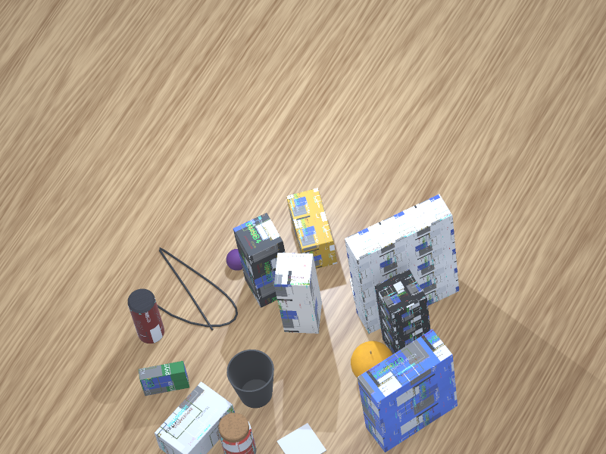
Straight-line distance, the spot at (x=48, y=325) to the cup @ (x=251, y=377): 0.43 m.
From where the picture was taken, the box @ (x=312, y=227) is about 4.90 m away.
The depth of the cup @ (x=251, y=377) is 4.83 m.
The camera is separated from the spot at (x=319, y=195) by 4.93 m.
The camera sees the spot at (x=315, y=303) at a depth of 4.81 m.
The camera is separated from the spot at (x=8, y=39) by 5.30 m.
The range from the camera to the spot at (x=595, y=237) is 4.93 m.
